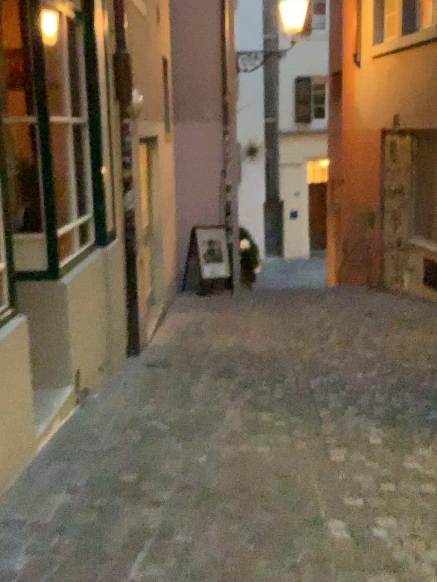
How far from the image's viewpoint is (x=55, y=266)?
4.85 meters

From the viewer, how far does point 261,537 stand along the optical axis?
303cm

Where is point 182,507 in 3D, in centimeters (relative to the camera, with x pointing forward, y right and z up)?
(331, -16, -95)

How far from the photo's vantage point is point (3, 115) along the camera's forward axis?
13.5ft

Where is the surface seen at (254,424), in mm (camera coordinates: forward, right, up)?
(4552, 218, -812)

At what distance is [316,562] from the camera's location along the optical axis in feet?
9.33

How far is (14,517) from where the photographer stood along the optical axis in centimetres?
314

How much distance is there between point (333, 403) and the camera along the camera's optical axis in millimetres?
4957

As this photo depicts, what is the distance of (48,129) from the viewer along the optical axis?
459 cm

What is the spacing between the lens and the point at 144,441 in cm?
417

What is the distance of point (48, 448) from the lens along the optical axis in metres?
4.01
